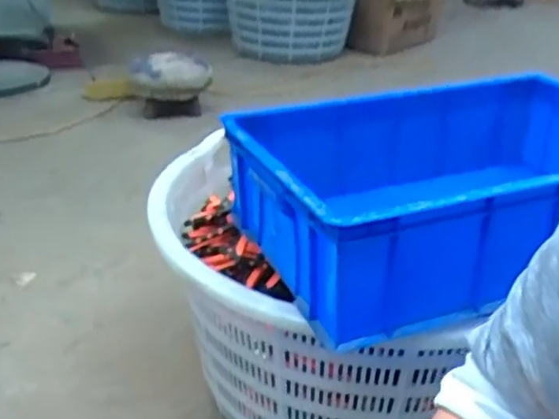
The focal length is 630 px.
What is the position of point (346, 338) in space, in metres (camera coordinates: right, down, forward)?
(0.064, 0.123, 0.600)

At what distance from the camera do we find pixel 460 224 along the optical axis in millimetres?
580

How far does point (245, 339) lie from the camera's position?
764 millimetres

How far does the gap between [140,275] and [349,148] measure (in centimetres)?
60.8

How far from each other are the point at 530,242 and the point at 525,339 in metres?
0.327

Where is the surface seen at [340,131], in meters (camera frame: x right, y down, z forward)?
(0.081, -0.103, 0.827)

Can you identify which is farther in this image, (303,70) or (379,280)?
(303,70)

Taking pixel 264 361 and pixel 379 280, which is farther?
pixel 264 361

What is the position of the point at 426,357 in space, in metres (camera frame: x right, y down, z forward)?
(0.162, 0.163, 0.688)

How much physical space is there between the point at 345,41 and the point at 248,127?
1.725 metres

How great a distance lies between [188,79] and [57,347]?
0.971 meters

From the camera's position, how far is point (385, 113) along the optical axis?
34.00 inches

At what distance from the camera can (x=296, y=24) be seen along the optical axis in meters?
2.180

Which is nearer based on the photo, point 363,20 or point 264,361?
point 264,361

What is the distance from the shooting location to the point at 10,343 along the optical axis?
109.2 centimetres

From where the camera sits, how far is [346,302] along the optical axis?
0.582 m

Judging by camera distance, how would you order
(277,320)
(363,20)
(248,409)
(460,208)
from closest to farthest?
(460,208) < (277,320) < (248,409) < (363,20)

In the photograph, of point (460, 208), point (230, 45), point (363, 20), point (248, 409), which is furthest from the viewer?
point (363, 20)

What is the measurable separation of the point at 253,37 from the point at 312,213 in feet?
5.294

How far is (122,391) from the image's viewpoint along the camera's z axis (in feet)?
3.274

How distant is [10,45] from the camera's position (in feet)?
7.588

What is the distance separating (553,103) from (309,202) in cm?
55.2

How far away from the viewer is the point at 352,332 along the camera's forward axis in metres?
0.598
